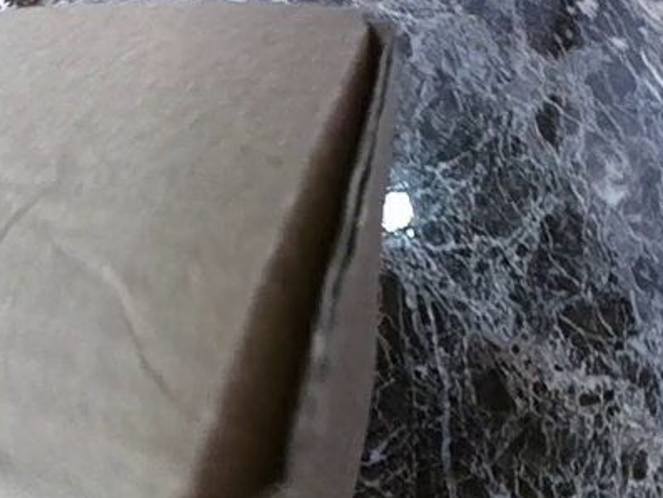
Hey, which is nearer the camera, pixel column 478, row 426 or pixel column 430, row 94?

Pixel column 478, row 426

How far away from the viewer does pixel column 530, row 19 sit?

Around 7.4 inches

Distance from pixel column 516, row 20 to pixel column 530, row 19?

Around 0.2 inches

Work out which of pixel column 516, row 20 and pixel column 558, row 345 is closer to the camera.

Pixel column 558, row 345

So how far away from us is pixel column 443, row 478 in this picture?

Around 5.3 inches

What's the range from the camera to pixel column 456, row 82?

Around 7.1 inches

